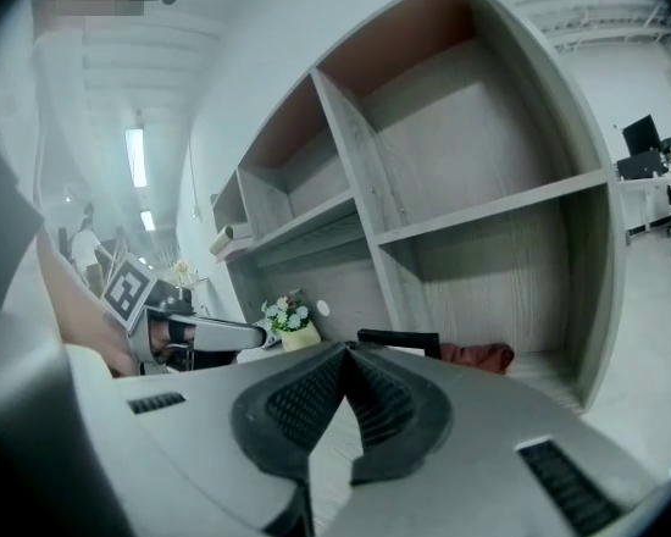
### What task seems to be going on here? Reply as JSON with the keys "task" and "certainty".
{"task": "using a gripper near a shelf, perhaps to pick up or place items", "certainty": "low"}

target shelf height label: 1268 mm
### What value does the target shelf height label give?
The target shelf height label gives 1268 mm.

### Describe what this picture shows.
A wide-angle view from a gripper with black jaws shows a mostly empty grey wood-look shelf with a small pot of flowers, a dark red item and a black object, in a white room with ceiling lights.

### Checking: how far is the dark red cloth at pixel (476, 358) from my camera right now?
About 25.7 centimeters

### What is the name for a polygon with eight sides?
An octagon

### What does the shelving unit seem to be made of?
It seems to be made of wood or a wood-look board with a pale grey grain.

